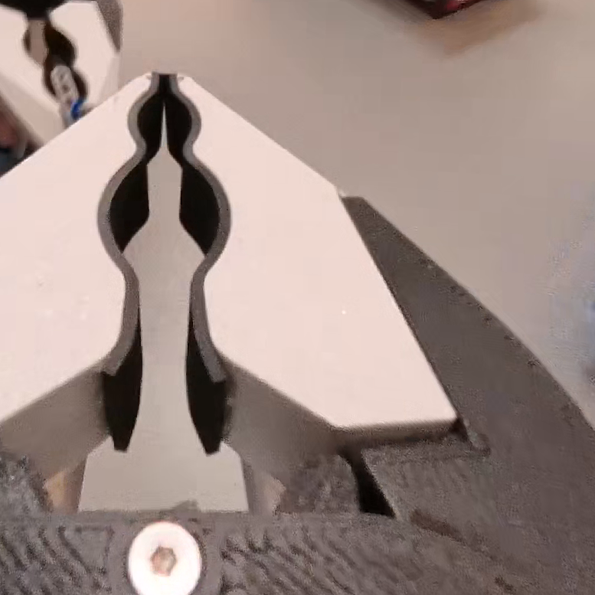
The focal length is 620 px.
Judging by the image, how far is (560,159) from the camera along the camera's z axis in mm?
391

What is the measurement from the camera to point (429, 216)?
360mm

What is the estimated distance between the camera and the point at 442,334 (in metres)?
0.082

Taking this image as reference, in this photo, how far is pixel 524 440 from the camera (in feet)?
0.245

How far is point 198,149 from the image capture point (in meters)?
0.102

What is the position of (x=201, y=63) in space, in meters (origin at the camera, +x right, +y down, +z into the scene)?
(-0.066, -0.165, 0.410)

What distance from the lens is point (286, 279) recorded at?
84 mm

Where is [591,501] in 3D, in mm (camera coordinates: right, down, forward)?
(26, 17, 72)

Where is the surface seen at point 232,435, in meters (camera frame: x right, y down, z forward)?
(-0.009, 0.015, 0.081)

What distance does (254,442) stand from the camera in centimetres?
7.9

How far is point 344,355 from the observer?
0.077 m

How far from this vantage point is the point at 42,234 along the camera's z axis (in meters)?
0.082
